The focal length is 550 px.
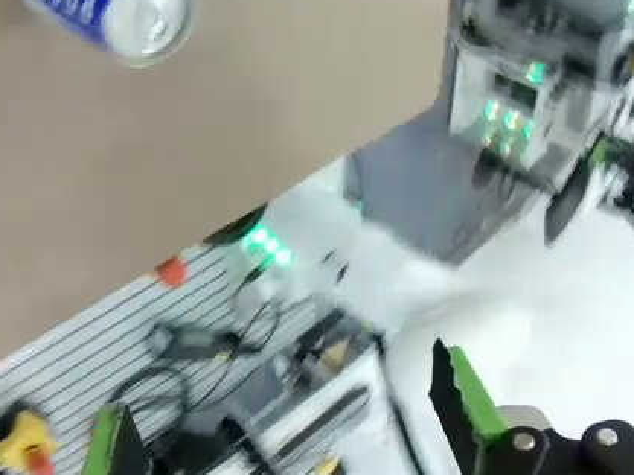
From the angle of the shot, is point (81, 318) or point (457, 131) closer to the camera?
point (81, 318)

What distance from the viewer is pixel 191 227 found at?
0.527 m

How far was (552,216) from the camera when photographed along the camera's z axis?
3236 mm

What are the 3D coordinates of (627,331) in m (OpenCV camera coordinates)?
(1.928, 0.572, 3.022)

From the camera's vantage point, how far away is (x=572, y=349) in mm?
3063

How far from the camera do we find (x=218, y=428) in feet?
3.258

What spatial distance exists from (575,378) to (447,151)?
1.519 meters

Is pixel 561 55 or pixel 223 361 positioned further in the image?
pixel 561 55

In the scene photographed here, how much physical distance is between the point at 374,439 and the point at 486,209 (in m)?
2.739

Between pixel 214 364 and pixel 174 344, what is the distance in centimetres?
15.5

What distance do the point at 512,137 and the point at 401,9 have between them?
89.40 inches

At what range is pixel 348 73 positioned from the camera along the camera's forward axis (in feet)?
1.860

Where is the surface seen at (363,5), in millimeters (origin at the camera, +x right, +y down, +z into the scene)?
(51, -234, 527)

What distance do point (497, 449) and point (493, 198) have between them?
3776mm

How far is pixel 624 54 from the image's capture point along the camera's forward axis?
73.13 inches

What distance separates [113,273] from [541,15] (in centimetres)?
235.6

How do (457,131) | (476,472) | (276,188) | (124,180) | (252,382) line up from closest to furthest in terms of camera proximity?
(476,472) → (124,180) → (276,188) → (252,382) → (457,131)

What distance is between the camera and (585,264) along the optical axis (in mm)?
3392

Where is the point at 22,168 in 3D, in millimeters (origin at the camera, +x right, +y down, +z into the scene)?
(-214, -51, 362)

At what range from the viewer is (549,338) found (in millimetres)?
3141

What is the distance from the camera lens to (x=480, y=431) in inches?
4.44

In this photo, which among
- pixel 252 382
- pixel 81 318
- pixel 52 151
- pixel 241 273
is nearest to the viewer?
pixel 52 151

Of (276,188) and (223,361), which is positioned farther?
(223,361)
